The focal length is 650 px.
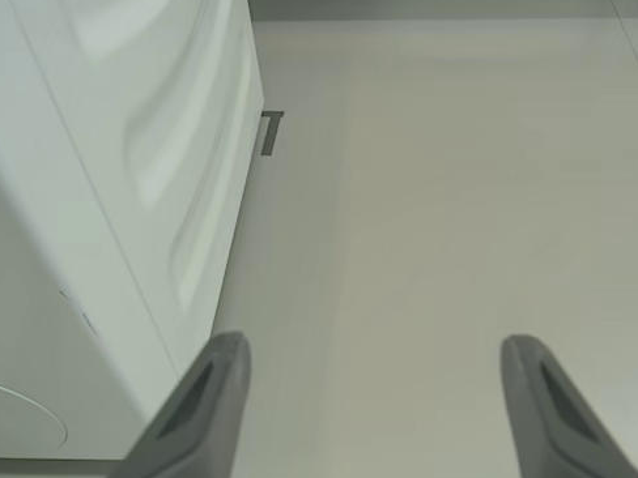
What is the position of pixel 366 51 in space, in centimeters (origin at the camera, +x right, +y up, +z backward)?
(6.0, 23.5, -82.4)

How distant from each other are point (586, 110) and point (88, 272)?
58.6cm

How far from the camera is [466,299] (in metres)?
0.53

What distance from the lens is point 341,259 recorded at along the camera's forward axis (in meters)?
0.57

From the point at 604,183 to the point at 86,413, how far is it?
50.2 centimetres

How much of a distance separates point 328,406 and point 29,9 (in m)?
0.32

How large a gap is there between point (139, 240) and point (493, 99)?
1.628ft

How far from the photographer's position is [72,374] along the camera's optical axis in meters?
0.34

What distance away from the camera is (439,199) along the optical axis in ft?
2.02

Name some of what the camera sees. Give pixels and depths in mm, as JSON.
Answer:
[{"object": "white washing machine", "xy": [141, 47], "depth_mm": 372}]

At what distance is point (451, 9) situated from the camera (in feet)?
2.91

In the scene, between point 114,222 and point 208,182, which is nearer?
point 114,222

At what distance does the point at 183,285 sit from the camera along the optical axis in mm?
436

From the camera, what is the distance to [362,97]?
0.75m

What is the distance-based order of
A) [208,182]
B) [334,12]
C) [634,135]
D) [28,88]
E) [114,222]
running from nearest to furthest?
[28,88]
[114,222]
[208,182]
[634,135]
[334,12]

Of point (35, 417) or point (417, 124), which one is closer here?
point (35, 417)

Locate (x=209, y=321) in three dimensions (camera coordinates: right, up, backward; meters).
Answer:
(-0.084, -0.064, -0.495)

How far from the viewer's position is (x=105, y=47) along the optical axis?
0.33 meters
